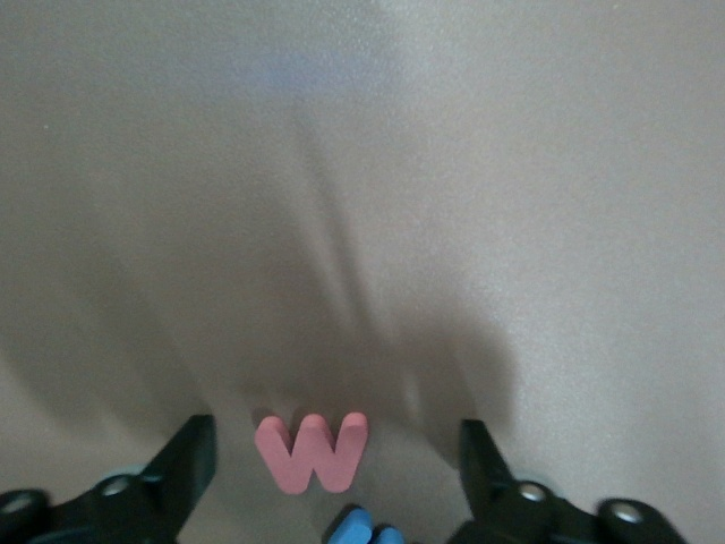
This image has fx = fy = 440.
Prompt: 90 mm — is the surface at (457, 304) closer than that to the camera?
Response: No

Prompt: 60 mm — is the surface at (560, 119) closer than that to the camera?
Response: No

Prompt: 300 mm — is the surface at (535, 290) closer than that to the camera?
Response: Yes

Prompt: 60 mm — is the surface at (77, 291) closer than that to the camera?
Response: No

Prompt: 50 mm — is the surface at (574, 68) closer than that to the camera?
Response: No

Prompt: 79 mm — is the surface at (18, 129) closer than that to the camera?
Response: No

